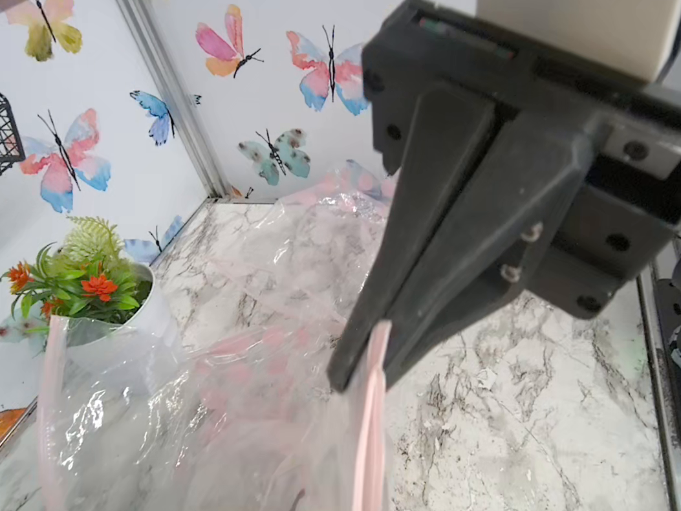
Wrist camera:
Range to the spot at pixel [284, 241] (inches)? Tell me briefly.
27.8 inches from the camera.
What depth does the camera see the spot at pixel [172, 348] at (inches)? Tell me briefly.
Somewhere near 21.1 inches.
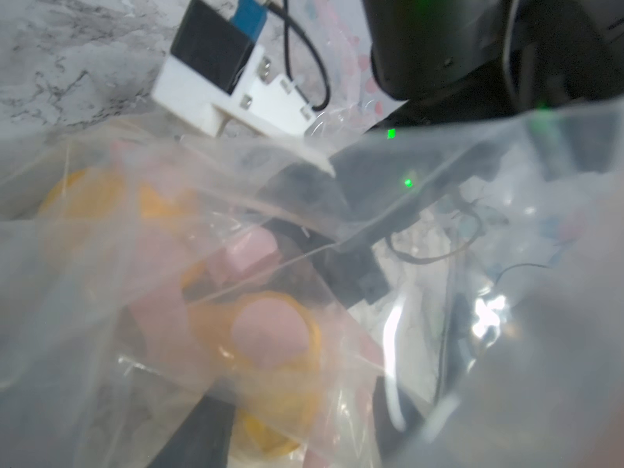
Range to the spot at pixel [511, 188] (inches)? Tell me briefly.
5.1 inches from the camera.
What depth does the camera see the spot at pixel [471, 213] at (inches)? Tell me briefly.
Somewhere near 5.3 inches.
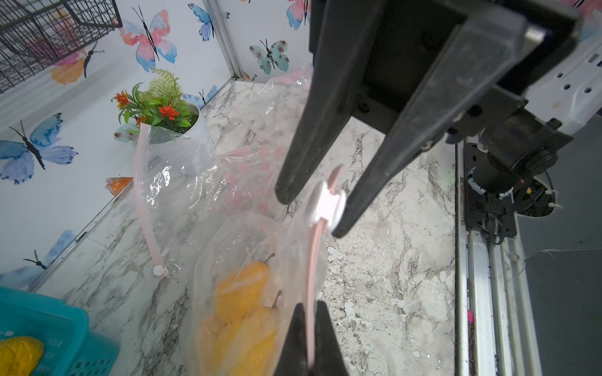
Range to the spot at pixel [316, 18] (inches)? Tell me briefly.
3.6 inches from the camera.
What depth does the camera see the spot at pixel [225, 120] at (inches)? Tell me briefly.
Somewhere near 24.1 inches.
